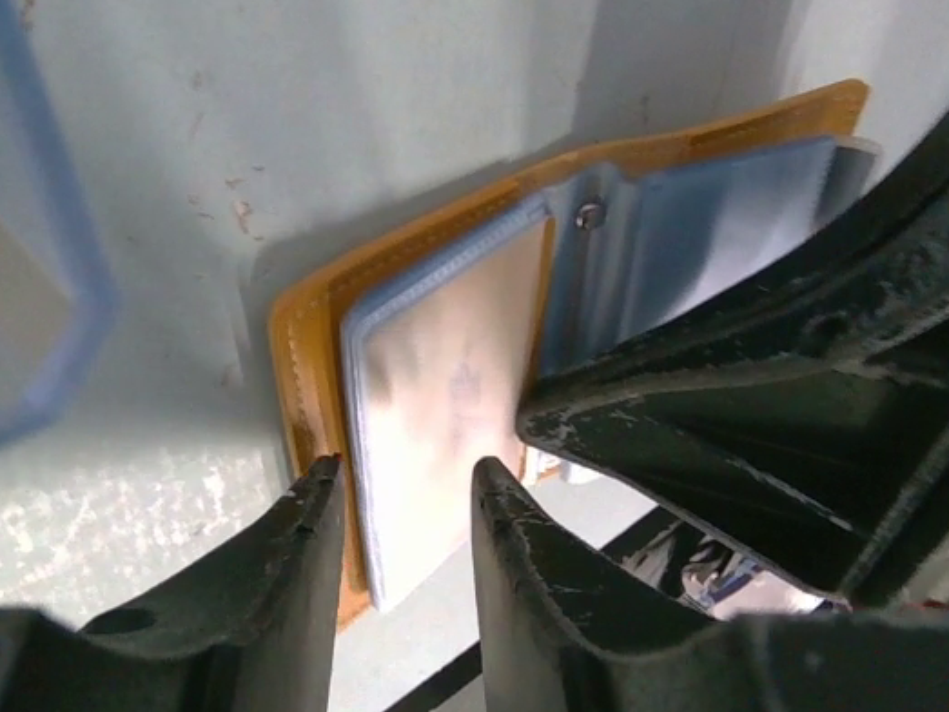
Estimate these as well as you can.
gripper to the card holder at (311, 309): go left or go right? left
How far past the fingertips, in the pointing direction, is the card holder at (311, 309)? 1.3 cm
